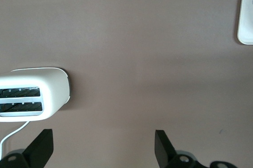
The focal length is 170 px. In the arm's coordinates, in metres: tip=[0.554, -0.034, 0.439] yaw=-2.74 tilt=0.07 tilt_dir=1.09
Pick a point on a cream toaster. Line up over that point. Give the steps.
Cream toaster: at (24, 95)
Spot straight below the gripper: (118, 76)
Offset right in the image ≈ -0.258 m
Offset up in the image ≈ -0.032 m
Image right, in the arm's axes = (cos(yaw), sin(yaw)) = (cos(-2.74), sin(-2.74)) = (-0.920, -0.391)
Image up, in the arm's axes = (-sin(yaw), cos(yaw)) = (0.391, -0.920)
Move = offset right × image right + offset up × image up = -0.258 × (-0.920, -0.391) + (-0.032) × (0.391, -0.920) = (0.225, 0.130) m
New position = tip + move = (0.554, -0.034) + (0.225, 0.130) = (0.779, 0.096) m
Length of the move = √(0.225² + 0.130²) = 0.260 m
Lined up to begin with (within 0.02 m)? 0.260 ≥ 0.02, so no
